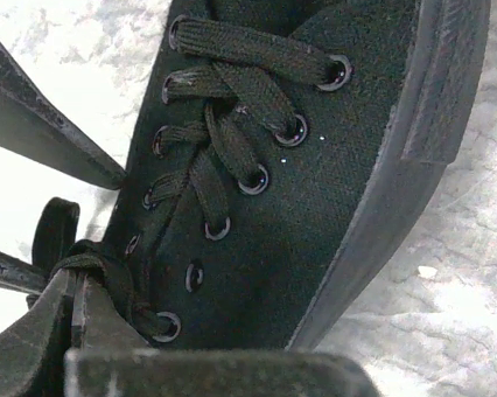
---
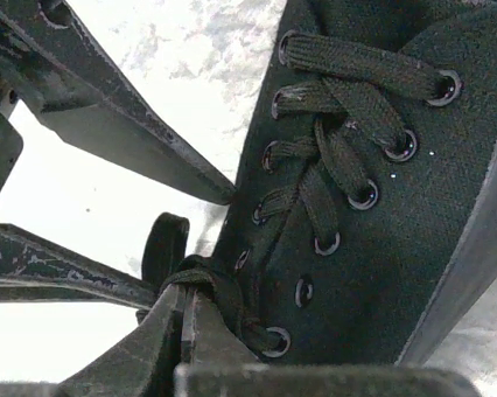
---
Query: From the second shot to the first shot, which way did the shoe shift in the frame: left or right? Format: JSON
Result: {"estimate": "left"}
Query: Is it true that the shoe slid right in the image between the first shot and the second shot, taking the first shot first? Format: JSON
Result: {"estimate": "yes"}
